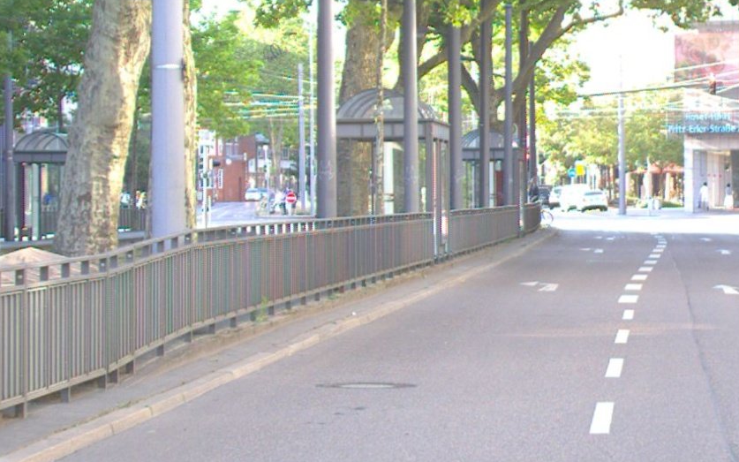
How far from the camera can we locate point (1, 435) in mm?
17746

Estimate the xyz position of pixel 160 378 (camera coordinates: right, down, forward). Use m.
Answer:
(-1.56, 1.09, 22.66)

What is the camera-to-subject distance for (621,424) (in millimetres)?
19374

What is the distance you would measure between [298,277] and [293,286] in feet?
1.40

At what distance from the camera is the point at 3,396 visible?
18.1 metres

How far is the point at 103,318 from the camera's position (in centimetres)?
2116

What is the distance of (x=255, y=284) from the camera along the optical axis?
93.6 ft

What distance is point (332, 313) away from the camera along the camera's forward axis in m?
33.1

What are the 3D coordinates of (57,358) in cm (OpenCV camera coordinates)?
(-200, 81, 1952)

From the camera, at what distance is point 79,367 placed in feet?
66.2

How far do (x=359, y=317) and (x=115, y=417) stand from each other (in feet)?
47.2

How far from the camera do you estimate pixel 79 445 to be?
17.1 m

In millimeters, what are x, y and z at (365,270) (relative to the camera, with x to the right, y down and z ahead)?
(-42, 504, 38584)

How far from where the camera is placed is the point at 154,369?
75.9ft
